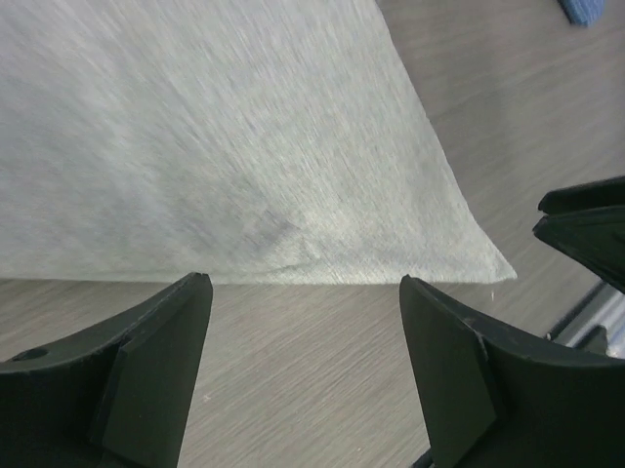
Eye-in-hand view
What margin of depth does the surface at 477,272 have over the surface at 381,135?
6.6 cm, approximately.
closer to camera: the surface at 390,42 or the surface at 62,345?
Looks like the surface at 62,345.
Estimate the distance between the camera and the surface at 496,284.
Looks like 37.9 cm.
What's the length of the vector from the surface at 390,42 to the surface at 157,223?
It's about 20.4 cm.
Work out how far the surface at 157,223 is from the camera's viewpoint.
The camera is 20.3 cm from the surface at 157,223.
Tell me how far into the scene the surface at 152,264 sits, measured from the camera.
Its depth is about 20.4 cm.
